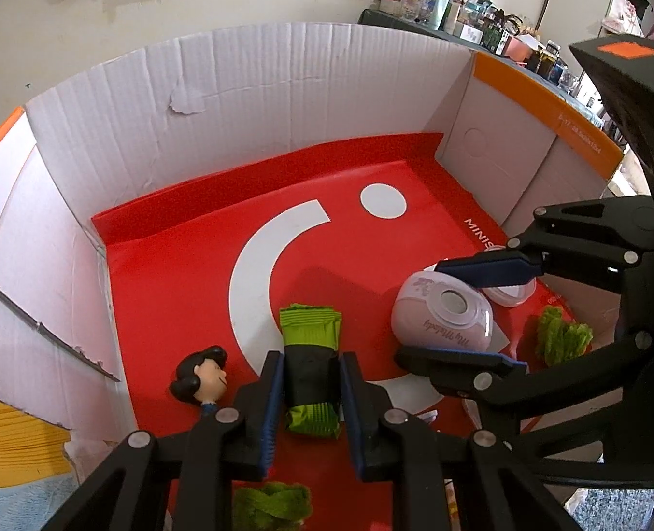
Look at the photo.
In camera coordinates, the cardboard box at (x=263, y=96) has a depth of 134 mm.
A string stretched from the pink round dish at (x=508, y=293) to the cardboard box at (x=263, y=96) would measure 174 mm.
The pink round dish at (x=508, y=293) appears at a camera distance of 149 mm.
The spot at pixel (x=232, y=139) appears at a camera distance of 144 mm.
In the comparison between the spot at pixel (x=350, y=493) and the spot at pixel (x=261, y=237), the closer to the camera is the spot at pixel (x=350, y=493).
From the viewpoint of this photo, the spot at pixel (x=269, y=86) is 131 mm away.
